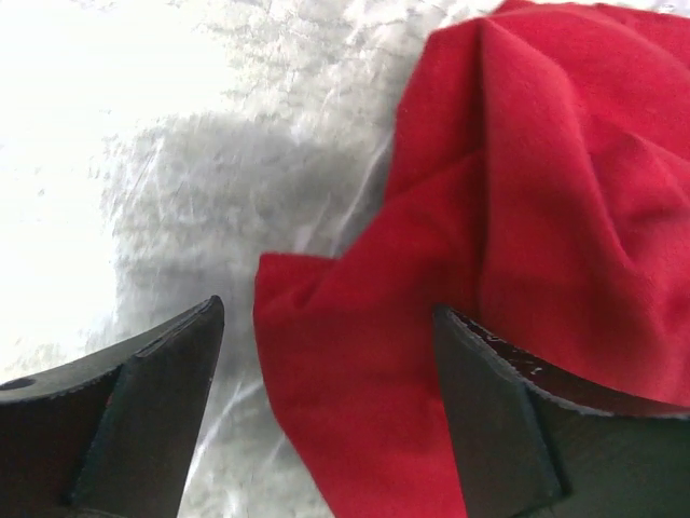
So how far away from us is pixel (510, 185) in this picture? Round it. 14 cm
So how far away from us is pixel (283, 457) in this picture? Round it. 19 cm
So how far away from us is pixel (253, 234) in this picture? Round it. 16 cm
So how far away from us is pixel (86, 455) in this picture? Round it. 7 cm
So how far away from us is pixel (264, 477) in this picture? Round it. 19 cm
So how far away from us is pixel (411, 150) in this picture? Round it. 15 cm
